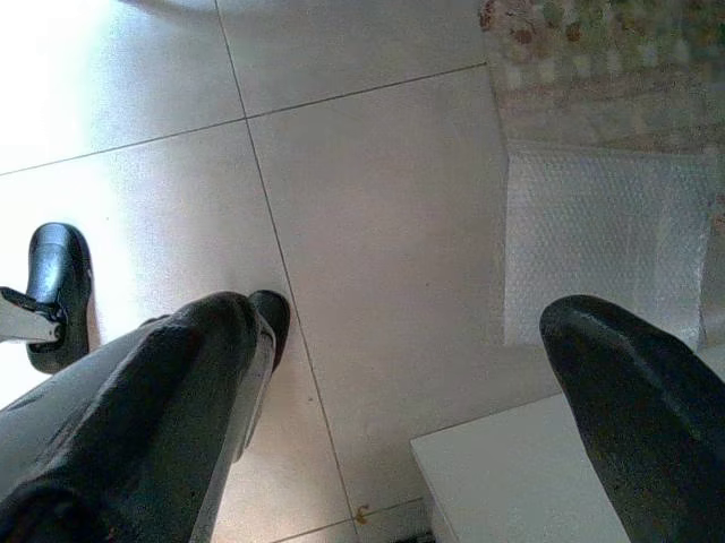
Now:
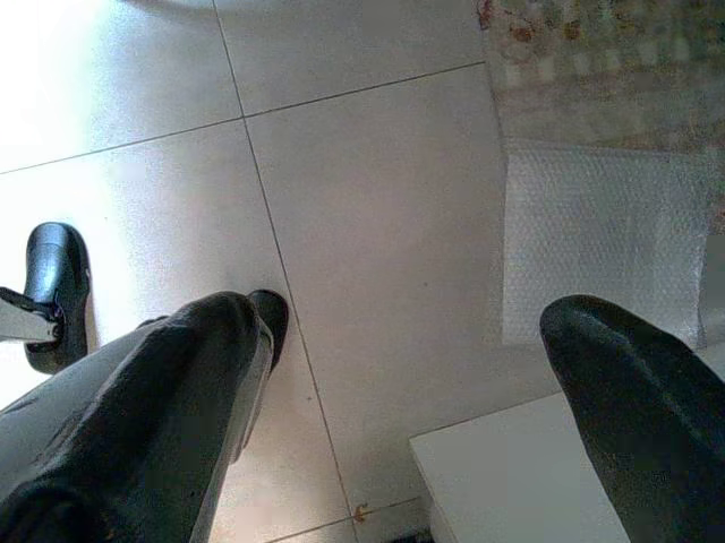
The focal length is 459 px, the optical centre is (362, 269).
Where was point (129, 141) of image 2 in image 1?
[132, 142]
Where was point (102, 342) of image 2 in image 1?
[103, 341]
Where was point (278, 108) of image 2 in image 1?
[280, 108]
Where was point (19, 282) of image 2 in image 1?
[22, 282]
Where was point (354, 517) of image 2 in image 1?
[355, 518]
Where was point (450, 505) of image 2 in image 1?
[452, 505]
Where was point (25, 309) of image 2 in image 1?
[27, 309]
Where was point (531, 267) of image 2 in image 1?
[533, 268]
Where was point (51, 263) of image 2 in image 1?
[53, 263]
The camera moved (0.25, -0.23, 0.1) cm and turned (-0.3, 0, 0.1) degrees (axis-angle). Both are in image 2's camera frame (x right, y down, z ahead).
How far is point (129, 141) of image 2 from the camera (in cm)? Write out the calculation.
In image 1: (132, 142)
Lens distortion: small
With the camera's turn undone = (132, 142) rotated by (0.3, 0, -0.1) degrees = (131, 140)
Parallax in x = 131 - 129 = 2 px, too small to triangulate
Depth by eye ~ 61.0 cm
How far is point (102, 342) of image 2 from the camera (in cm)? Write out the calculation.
In image 1: (103, 341)
Lens distortion: small
With the camera's turn undone = (103, 341) rotated by (0.3, 0, -0.1) degrees = (103, 339)
Parallax in y = 339 - 342 = -3 px, too small to triangulate
Depth by eye ~ 62.1 cm
